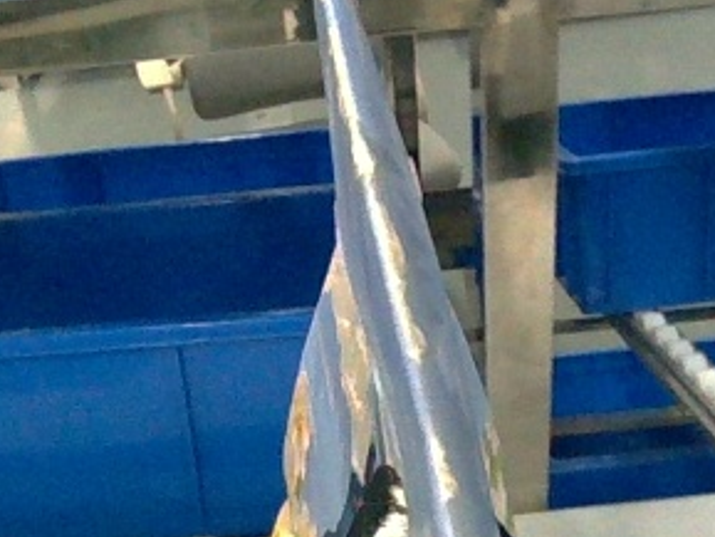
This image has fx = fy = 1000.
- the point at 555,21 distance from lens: 0.475 m
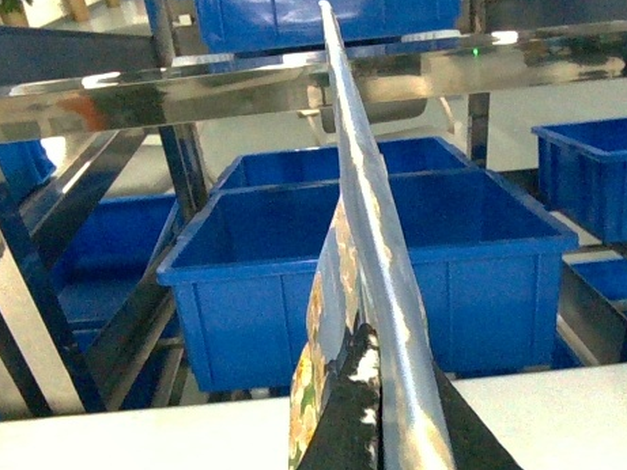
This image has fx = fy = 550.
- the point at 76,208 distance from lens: 0.792 m
